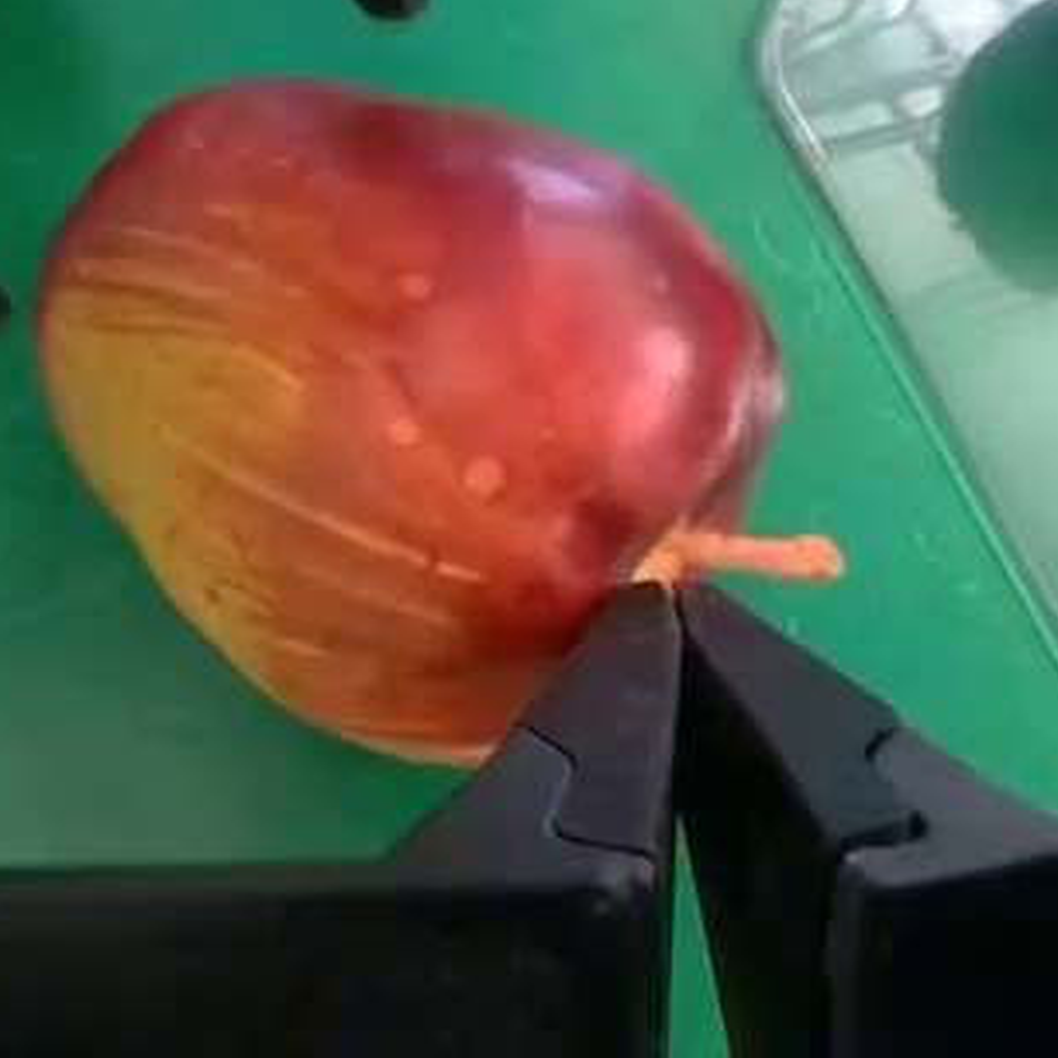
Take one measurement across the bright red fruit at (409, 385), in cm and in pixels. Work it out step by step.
Real size: about 6.4 cm
Opposite edges: (132, 531), (700, 234)
Size in pixels = sqrt((700 - 132)^2 + (531 - 234)^2) = 641 px
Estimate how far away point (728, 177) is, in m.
0.204
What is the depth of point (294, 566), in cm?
10.3
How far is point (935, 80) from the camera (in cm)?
22.0
